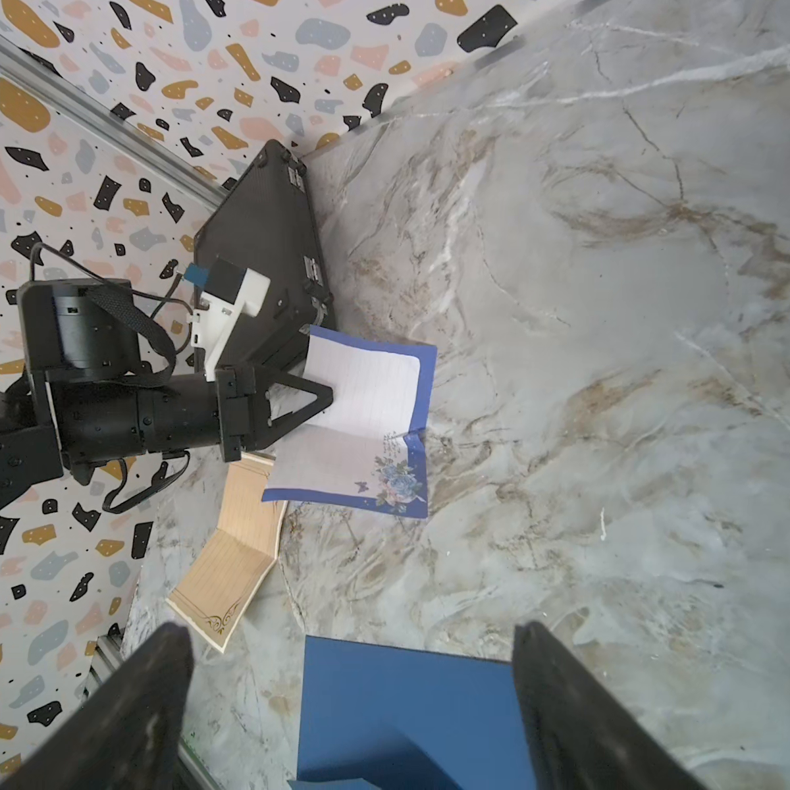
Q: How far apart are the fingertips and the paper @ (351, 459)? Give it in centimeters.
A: about 28.6 cm
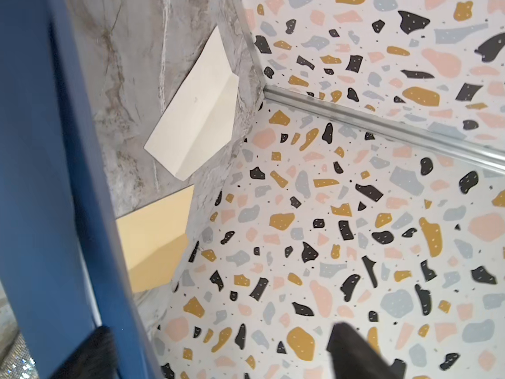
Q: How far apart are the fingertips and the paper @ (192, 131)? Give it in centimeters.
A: about 43.3 cm
